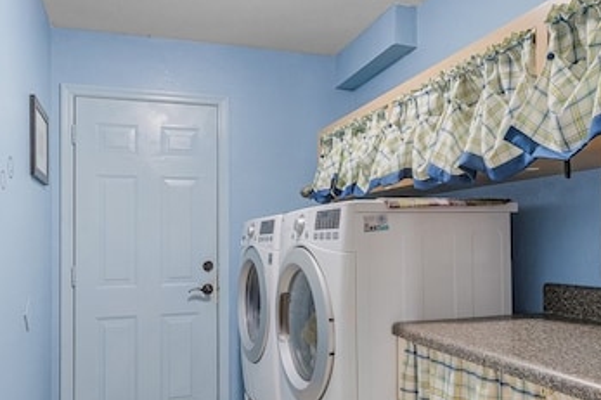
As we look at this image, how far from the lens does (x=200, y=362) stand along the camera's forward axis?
3.01m

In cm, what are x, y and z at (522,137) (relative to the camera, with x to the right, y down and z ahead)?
(60, -17, 140)

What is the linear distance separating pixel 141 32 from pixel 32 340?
177 centimetres

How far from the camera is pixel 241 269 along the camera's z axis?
2707 millimetres

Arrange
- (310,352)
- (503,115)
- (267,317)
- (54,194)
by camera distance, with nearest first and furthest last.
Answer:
(503,115) → (310,352) → (267,317) → (54,194)

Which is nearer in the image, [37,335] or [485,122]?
[485,122]

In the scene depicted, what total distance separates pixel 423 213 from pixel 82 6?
2.07m

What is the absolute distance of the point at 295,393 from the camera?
6.19ft

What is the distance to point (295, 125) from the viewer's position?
332cm

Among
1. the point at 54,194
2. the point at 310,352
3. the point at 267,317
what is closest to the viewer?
the point at 310,352

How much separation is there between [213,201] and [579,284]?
6.65 feet

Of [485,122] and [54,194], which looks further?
[54,194]

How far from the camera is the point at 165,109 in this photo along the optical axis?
307 centimetres

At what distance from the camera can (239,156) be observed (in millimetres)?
3166

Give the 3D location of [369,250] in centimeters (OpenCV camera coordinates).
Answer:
(22, 16, 161)

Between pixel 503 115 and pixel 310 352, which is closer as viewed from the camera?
pixel 503 115

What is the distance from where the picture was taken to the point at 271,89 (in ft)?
10.8

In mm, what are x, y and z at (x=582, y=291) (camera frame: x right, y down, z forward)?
(939, 308, 1696)

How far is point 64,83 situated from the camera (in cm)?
291

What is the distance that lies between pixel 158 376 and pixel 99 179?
1.18 m

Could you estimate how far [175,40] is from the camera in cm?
312

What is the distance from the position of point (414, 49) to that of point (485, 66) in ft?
3.82

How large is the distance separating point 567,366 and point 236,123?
246cm
